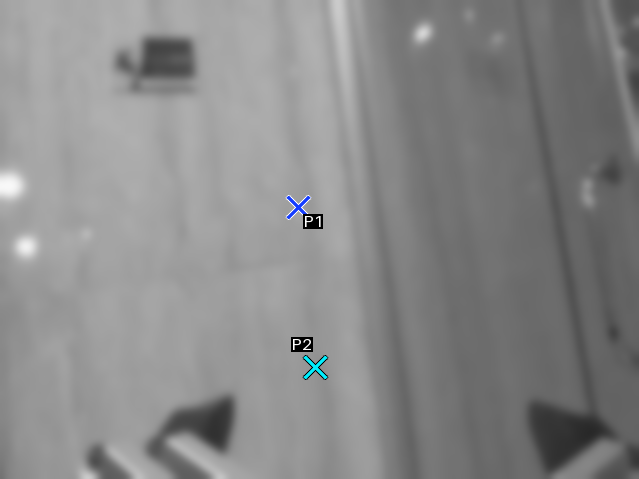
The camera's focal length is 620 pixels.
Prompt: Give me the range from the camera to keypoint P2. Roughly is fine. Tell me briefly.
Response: It's 903 mm away.

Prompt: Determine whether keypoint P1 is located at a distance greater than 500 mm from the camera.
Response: yes

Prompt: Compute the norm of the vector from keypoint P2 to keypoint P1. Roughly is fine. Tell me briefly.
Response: Just about 178 mm.

